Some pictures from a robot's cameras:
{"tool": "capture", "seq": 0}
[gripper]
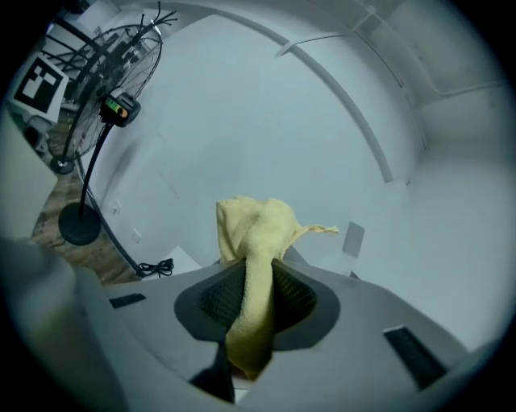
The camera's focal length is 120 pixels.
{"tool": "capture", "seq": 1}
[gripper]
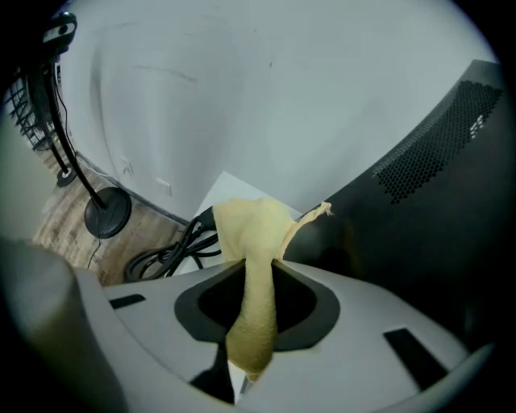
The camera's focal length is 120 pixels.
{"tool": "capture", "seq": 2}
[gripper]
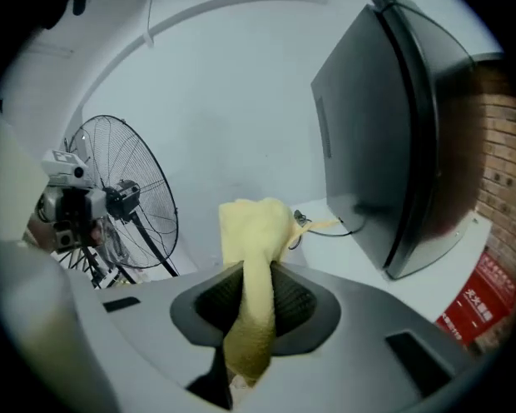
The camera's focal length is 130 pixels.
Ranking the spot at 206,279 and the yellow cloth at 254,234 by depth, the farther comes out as the yellow cloth at 254,234.
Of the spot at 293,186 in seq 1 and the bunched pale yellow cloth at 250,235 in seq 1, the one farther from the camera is the spot at 293,186 in seq 1.
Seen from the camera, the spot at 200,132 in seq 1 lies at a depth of 13.1 in.
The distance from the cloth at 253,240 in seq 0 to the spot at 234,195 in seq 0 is 23.1 in.
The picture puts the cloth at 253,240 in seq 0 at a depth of 4.4 in.
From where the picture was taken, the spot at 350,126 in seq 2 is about 8.5 in away.
